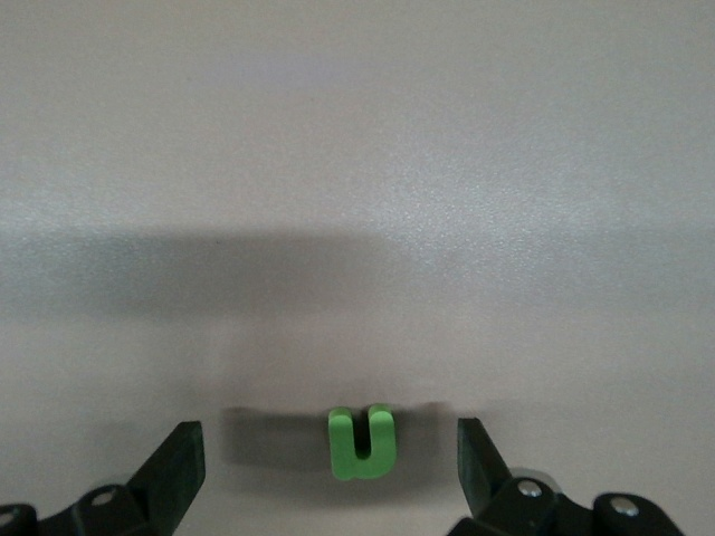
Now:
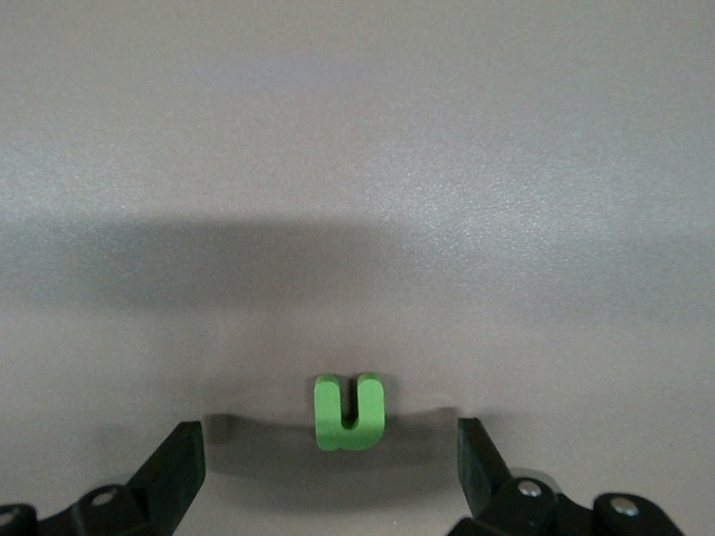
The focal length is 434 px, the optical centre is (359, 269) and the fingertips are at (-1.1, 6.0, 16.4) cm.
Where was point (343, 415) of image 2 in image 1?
[356, 444]
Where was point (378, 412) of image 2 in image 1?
[389, 441]
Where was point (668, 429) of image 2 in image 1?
[665, 421]
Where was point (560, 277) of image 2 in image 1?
[554, 272]
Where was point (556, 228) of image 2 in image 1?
[550, 225]
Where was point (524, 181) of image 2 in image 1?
[517, 182]
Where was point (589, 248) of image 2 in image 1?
[583, 243]
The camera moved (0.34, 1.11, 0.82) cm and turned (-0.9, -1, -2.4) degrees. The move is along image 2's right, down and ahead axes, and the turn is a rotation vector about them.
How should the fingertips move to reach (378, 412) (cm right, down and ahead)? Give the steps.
Match in image 1: (389, 441)
Lens distortion: small
With the camera's turn undone = (389, 441) rotated by (0.9, 1, 2.4) degrees = (389, 435)
Parallax in y = 435 − 412 = 23 px
Pixels from centre = 435 − 269 = 166 px
Depth = (focal length × move down − pixels from centre × move ahead) / parallax = (434 × 1.11 − 166 × 0.82) / 23 = (481.74 − 136.12) / 23 = 345.62 / 23 = 15.0 cm
Right of the camera = (x − centre x) × depth / focal length = (378 − 359) × 15.0 / 434 = 0.7 cm
Down from the camera = (y − centre y) × depth / focal length = (412 − 269) × 15.0 / 434 = 4.9 cm
From the fingertips = (right, down, depth) − fingertips = (0.7, 4.9, 15.0) − (-1.1, 6.0, 16.4) = (1.8, -1.1, -1.4) cm
Between the fingers? maybe
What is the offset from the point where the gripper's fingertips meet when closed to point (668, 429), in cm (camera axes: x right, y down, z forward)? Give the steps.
Match in image 1: (665, 421)
Lens distortion: small
With the camera's turn undone = (665, 421) rotated by (0.9, 1, 2.4) degrees = (668, 428)
Parallax in y = 428 − 429 = -1 px, too small to triangulate
Estimated depth ≈ 15.6 cm
Right of the camera ≈ 11.3 cm
Down from the camera ≈ 5.8 cm
From the fingertips = (right, down, depth) − fingertips = (11.3, 5.8, 15.6) − (-1.1, 6.0, 16.4) = (12.4, -0.2, -0.8) cm
Between the fingers? no
